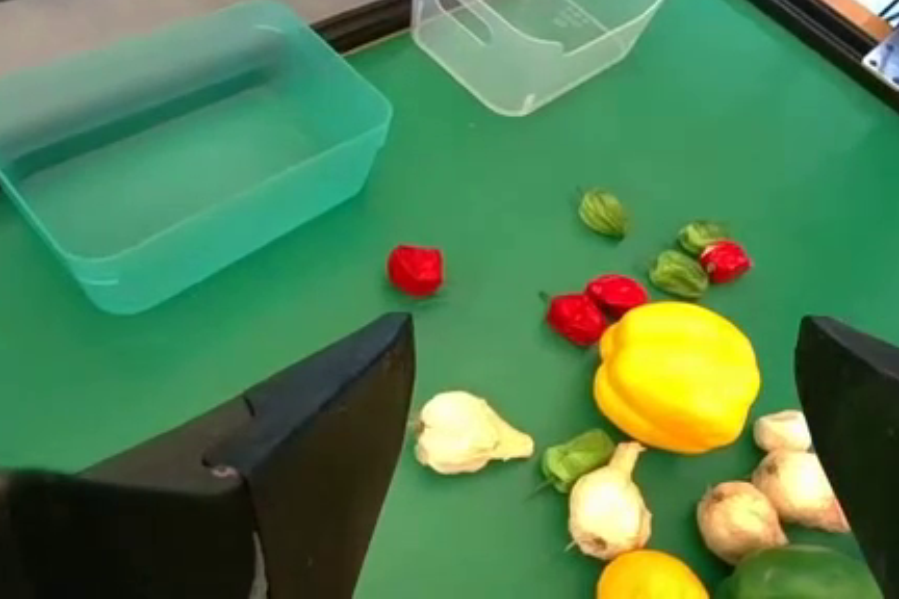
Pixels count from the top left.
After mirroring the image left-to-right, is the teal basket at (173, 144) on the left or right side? right
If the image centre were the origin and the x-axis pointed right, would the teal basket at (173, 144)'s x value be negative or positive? negative
